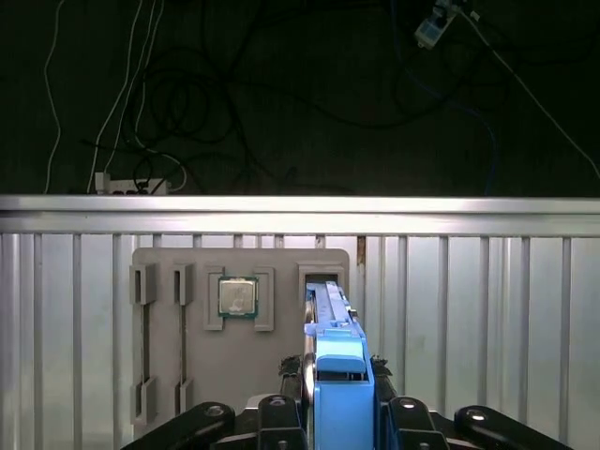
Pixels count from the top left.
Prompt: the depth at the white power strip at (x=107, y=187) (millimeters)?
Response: Around 1190 mm.

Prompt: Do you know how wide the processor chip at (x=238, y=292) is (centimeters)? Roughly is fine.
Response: Somewhere near 4 cm.

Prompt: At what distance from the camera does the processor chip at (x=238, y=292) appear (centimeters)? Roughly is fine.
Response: 34 cm from the camera.

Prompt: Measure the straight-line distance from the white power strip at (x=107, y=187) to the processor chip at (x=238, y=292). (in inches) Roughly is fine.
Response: About 41 in, straight-line.

